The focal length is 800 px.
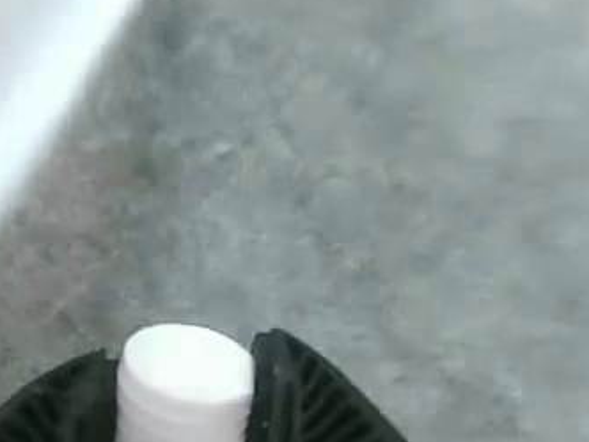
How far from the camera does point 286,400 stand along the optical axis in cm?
12.2

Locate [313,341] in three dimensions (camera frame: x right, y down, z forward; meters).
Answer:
(0.004, 0.024, 0.162)

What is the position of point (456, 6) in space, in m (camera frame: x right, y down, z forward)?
(0.028, -0.037, 0.146)

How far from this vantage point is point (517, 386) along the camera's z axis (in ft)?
0.548

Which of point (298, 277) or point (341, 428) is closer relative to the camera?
point (341, 428)

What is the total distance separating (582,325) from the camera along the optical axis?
0.164 m

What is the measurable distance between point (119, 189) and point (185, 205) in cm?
1.3

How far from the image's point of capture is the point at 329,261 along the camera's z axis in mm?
157

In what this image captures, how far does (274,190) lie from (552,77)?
0.175 feet

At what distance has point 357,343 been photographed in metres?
0.162

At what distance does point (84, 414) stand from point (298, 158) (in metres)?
0.063

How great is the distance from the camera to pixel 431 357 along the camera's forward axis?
16.4 cm

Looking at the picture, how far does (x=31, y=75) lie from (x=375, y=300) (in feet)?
0.255

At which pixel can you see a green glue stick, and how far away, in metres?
(176,439), 0.117 metres

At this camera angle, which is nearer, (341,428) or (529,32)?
(341,428)

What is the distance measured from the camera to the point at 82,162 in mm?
148

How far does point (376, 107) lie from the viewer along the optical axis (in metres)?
0.149
